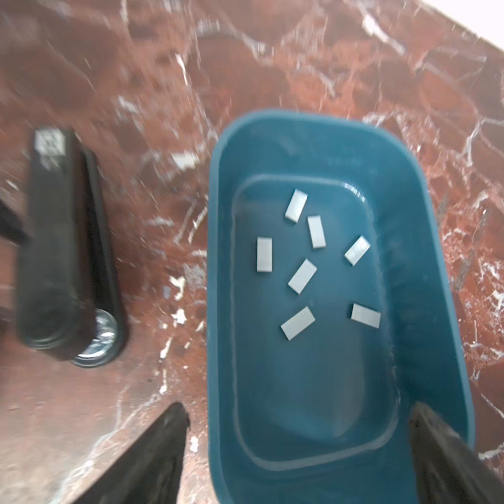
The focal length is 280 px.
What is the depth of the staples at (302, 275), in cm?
22.8
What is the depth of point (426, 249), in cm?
21.8
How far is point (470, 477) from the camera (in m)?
0.062
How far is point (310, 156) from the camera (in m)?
0.244
